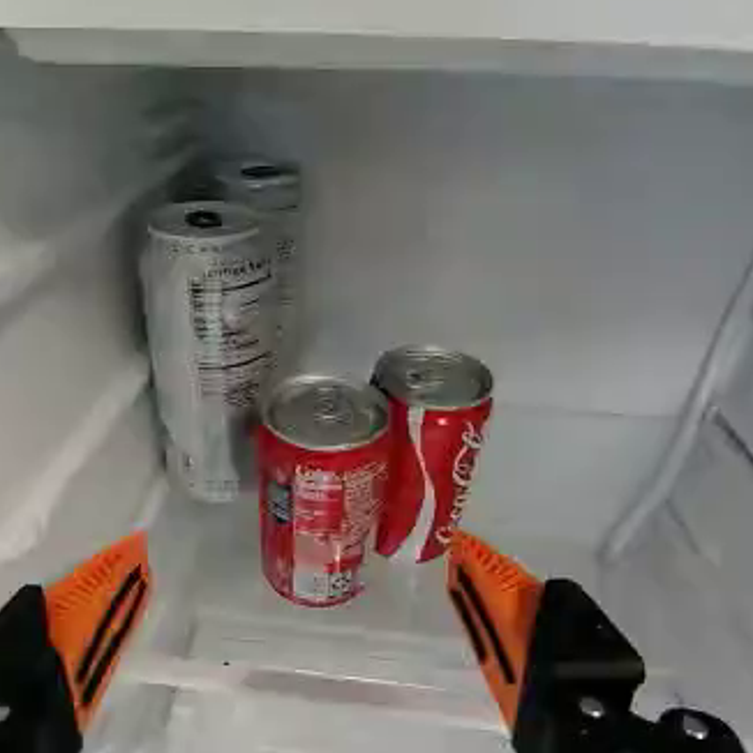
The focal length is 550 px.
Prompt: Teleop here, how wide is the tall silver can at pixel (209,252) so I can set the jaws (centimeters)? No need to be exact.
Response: 6 cm

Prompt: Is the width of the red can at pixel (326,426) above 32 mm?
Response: yes

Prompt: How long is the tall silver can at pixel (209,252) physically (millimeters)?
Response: 161 mm

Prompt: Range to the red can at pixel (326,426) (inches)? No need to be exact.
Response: 9 in

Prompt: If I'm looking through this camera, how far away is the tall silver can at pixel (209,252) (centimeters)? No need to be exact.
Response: 24 cm

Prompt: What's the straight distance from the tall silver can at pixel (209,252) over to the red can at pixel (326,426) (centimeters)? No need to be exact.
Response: 9 cm

